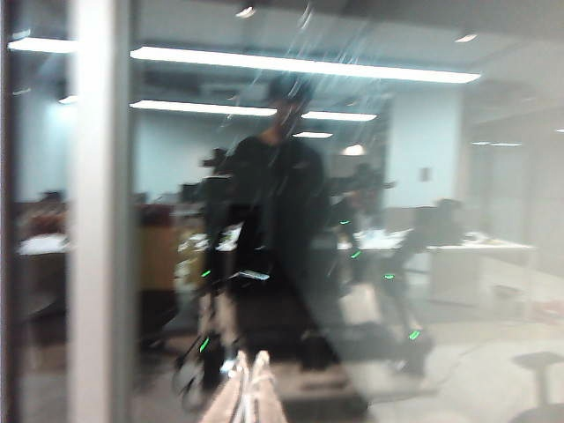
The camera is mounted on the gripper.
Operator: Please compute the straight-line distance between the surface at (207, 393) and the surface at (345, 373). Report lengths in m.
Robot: 0.414
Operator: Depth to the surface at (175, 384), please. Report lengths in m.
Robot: 1.147
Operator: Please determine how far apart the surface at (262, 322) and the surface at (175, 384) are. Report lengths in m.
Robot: 0.408
